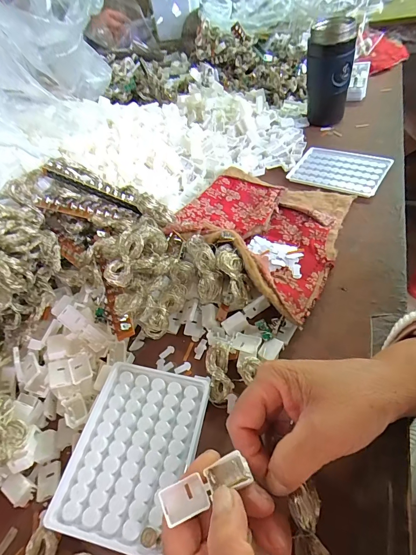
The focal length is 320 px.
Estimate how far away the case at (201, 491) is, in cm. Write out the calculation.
Opposite edges: (162, 512), (248, 465)
True span: about 5.9 cm
Apparent span = sqrt((248 - 162)^2 + (512 - 465)^2) = 98 px
Depth = focal length * true span / apparent span = 320 * 5.9 / 98 = 19.3 cm
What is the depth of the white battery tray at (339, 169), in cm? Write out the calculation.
Opposite edges: (295, 164), (384, 179)
True span: about 13.7 cm
Apparent span = sqrt((384 - 295)^2 + (179 - 164)^2) = 90 px
Depth = focal length * true span / apparent span = 320 * 13.7 / 90 = 48.7 cm
